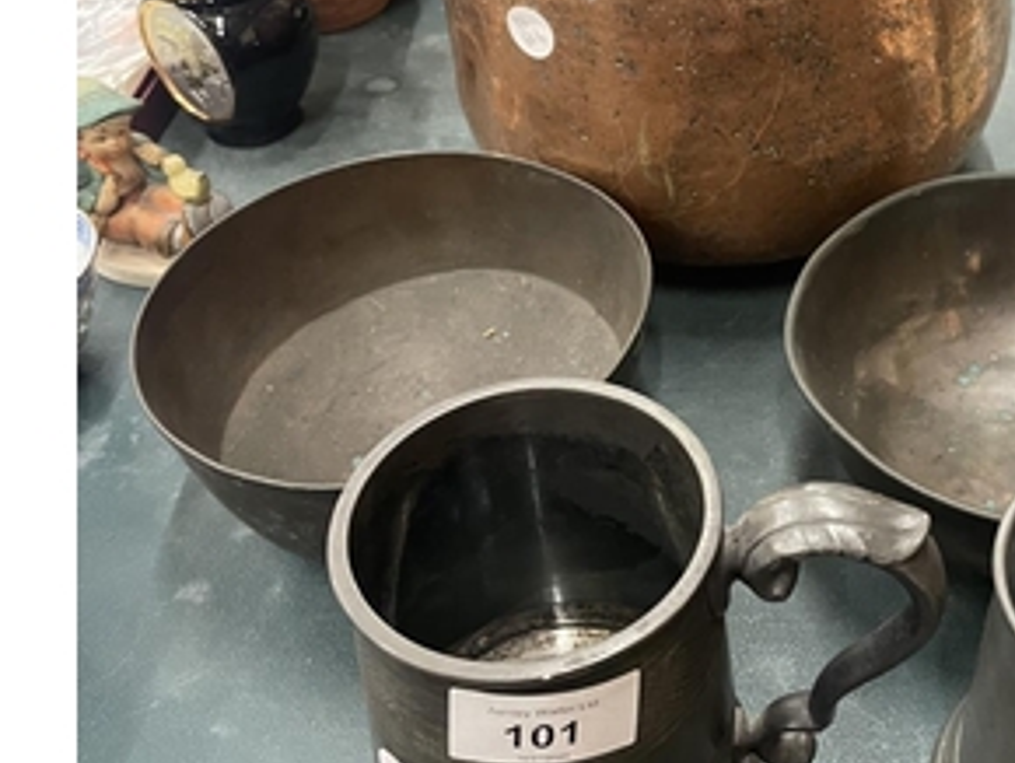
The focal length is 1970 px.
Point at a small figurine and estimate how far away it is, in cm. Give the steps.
Position in the image: (134, 190)
Edge pixels: (85, 78), (166, 267)
Size in pixels = sqrt((166 - 85)^2 + (267 - 78)^2) = 206 px
Physical size ≈ 8.4 cm
Distance = focal length * physical size / size in pixels = 1970 * 8.4 / 206 = 80.3 cm
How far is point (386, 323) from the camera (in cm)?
78.5
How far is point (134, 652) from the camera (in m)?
0.683
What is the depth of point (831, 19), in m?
0.708
